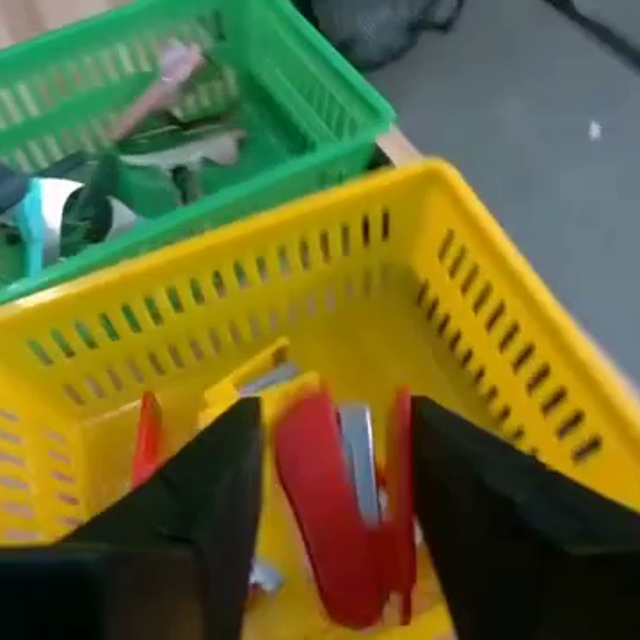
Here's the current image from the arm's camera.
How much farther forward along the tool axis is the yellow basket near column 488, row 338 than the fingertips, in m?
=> ~0.065 m
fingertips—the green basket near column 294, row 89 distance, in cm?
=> ~16.6 cm
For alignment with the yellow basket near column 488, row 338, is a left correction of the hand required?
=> no
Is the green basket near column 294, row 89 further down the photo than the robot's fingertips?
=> no
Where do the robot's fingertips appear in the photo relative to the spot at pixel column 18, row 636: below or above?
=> above
